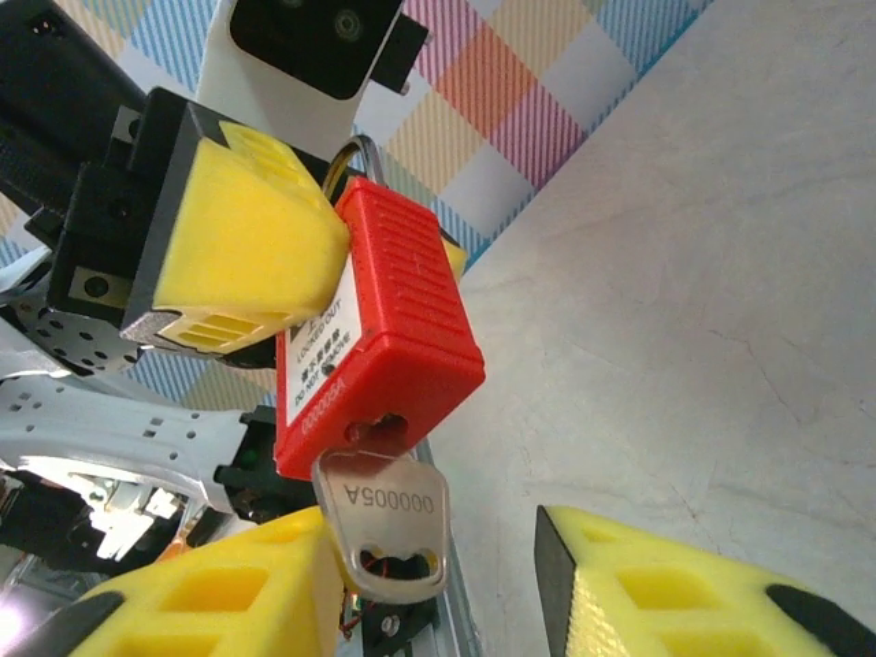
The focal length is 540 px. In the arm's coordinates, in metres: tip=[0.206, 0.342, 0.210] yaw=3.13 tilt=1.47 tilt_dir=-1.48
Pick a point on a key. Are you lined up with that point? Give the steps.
Key: at (388, 513)
Spot straight below the gripper: (440, 533)
Error right in the image ~ 0.004 m
Error up in the image ~ -0.006 m (measured parallel to the ground, though from here the point appears above the landing spot)
Image right, in the arm's axes = (cos(yaw), sin(yaw)) = (cos(3.13), sin(3.13)) = (-1.000, 0.012)
Image up, in the arm's axes = (-sin(yaw), cos(yaw)) = (-0.012, -1.000)
Move = error right * image right + error up * image up = 0.004 * (-1.000, 0.012) + (-0.006) * (-0.012, -1.000) = (-0.004, 0.006) m
Goal = tip + move = (0.206, 0.342) + (-0.004, 0.006) = (0.202, 0.348) m
Length of the move = sqrt((-0.004)**2 + 0.006**2) = 0.007 m
Lined up (within 0.02 m)? 0.007 < 0.02, so yes
